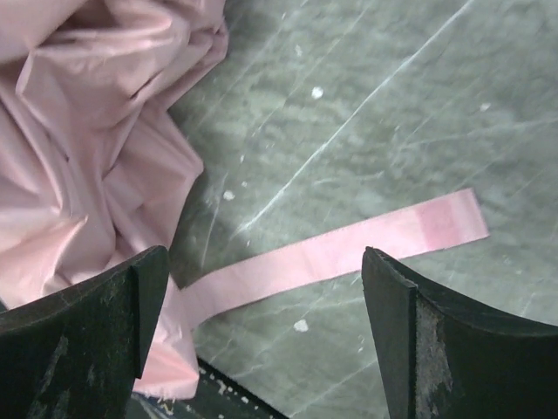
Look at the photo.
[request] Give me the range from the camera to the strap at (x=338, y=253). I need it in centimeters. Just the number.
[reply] 25.2
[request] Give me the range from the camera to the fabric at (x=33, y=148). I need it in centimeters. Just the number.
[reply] 21.5
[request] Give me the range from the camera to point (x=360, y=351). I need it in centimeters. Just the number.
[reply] 25.7
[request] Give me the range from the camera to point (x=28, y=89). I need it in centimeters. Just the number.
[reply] 21.5
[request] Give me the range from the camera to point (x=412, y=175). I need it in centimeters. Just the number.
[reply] 22.9
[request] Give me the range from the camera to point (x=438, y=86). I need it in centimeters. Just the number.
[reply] 21.7
